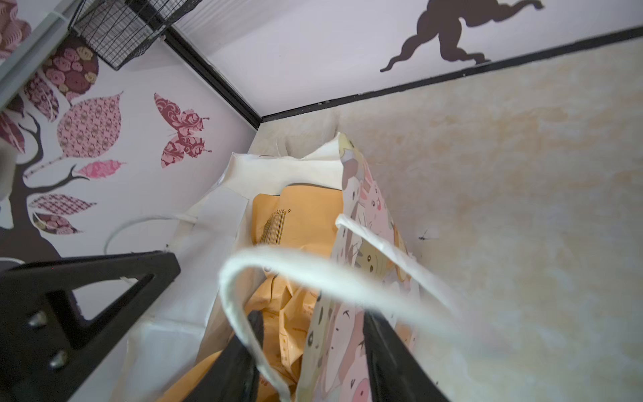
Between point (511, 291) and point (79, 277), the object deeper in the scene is point (511, 291).
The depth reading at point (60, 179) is 45.4cm.
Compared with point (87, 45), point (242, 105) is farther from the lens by 28.4cm.
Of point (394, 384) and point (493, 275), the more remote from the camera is point (493, 275).
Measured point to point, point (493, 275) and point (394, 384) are 28.7cm apart.
